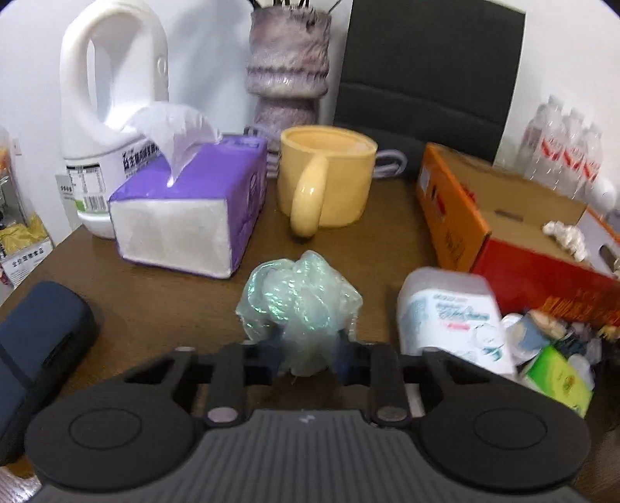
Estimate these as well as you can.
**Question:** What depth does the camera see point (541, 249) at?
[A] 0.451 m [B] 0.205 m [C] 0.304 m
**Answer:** C

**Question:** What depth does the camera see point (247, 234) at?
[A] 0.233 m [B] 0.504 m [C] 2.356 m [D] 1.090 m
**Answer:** A

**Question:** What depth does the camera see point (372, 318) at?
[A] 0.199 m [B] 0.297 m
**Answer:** A

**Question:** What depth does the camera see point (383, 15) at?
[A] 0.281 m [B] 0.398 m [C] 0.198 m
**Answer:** A

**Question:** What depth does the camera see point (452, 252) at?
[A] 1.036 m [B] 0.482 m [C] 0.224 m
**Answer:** C

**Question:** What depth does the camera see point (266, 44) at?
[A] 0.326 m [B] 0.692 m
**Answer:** A

